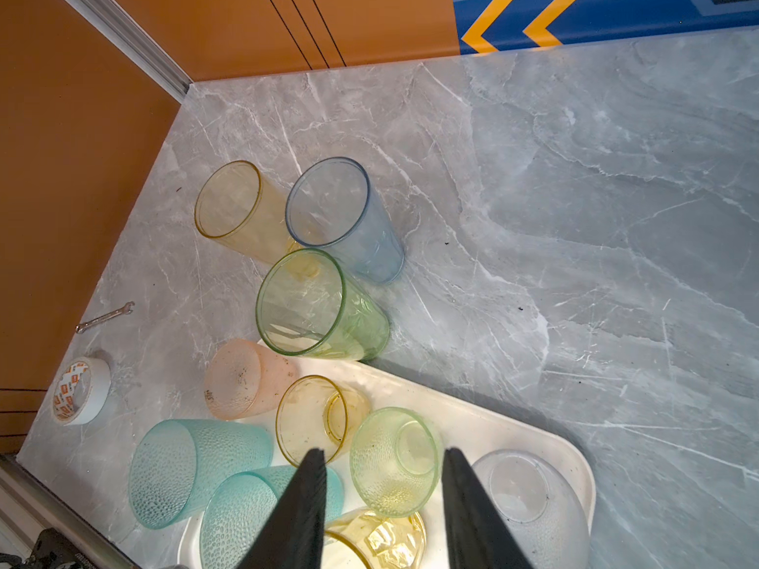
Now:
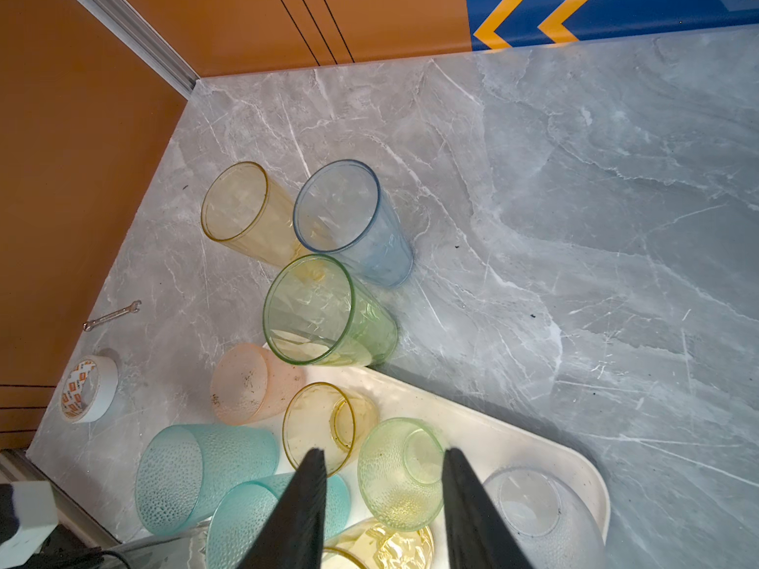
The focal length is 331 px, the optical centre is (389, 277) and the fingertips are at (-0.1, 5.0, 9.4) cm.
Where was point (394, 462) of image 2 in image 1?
[386, 453]
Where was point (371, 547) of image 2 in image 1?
[363, 531]
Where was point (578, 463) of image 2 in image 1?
[565, 450]
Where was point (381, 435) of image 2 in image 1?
[373, 426]
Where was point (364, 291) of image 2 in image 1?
[356, 285]
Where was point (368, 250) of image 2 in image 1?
[359, 245]
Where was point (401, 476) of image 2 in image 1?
[393, 467]
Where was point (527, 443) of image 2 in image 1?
[515, 432]
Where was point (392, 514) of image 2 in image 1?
[384, 502]
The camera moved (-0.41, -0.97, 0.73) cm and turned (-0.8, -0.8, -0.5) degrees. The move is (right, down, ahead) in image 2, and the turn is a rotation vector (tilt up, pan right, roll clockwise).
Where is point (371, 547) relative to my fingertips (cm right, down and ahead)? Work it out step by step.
Same point in image 1: (363, 531)
Lens distortion: small
Corrected for the turn = (363, 531) rotated by (0.8, 0.8, 0.5) degrees = (366, 523)
Parallax in y = 523 - 547 = -24 px
Pixels from centre = 523 - 277 = 246 px
Depth = (focal length * move down - pixels from centre * move ahead) / parallax = (331 * (-0.97) - 246 * 0.73) / (-24) = (-321.07 - 179.58) / (-24) = -500.65 / (-24) = 20.9 cm
Right of the camera: about -1.1 cm
Down from the camera: about 16.1 cm
Offset = (right, down, depth) - fingertips = (-1.1, 16.1, 20.9) - (-0.1, 5.0, 9.4) = (-1.0, 11.1, 11.5) cm
Between the fingers? no
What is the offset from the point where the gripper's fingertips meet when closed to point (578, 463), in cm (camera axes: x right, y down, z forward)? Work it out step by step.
Same point in image 1: (565, 450)
Lens distortion: small
Corrected for the turn = (565, 450) rotated by (0.8, 0.8, 0.5) degrees = (568, 447)
Parallax in y = 447 - 463 = -16 px
Pixels from centre = 447 - 277 = 170 px
Depth = (focal length * move down - pixels from centre * move ahead) / parallax = (331 * (-0.97) - 170 * 0.73) / (-16) = (-321.07 - 124.1) / (-16) = -445.17 / (-16) = 27.8 cm
Right of the camera: about 16.0 cm
Down from the camera: about 14.8 cm
Offset = (right, down, depth) - fingertips = (16.0, 14.8, 27.8) - (-0.1, 5.0, 9.4) = (16.1, 9.8, 18.4) cm
Between the fingers? no
